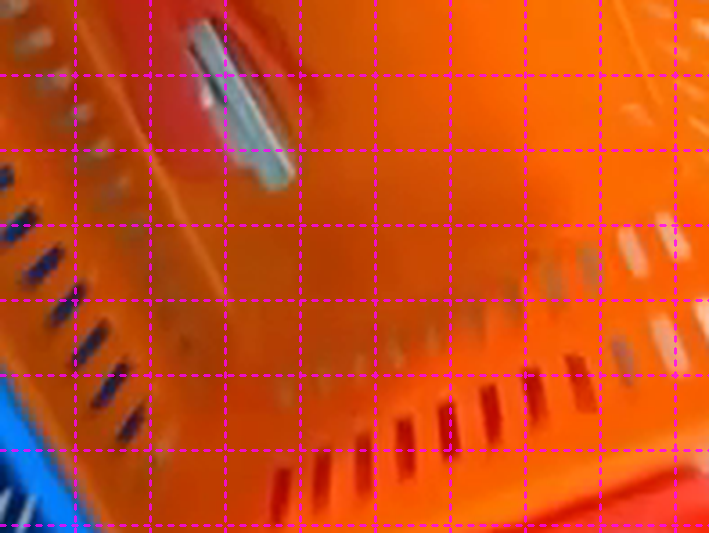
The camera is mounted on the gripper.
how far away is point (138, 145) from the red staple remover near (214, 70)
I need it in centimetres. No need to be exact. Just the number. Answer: 2
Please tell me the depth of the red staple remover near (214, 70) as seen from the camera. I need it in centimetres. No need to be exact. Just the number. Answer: 19
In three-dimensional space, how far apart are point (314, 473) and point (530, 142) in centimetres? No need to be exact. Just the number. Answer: 7
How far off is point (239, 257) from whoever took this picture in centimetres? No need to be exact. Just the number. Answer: 21
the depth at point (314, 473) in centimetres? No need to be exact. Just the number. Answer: 19
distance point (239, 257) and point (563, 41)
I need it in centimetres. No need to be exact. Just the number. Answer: 7
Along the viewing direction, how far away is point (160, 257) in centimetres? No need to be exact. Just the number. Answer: 20
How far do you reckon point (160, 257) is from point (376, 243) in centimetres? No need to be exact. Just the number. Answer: 4
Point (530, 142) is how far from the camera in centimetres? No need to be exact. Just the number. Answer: 20
